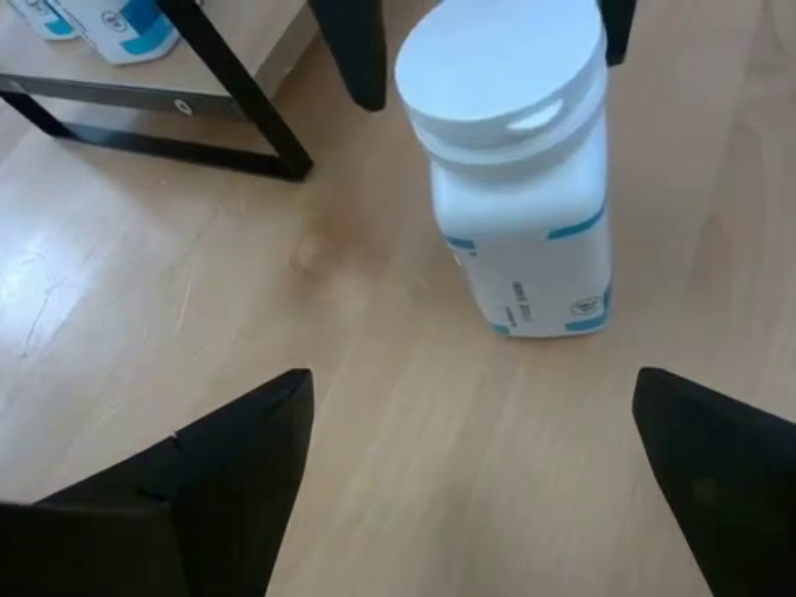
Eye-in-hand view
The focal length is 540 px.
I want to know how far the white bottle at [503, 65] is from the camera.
10 cm

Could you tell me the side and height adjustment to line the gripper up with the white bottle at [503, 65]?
right by 0 cm; up by 6 cm

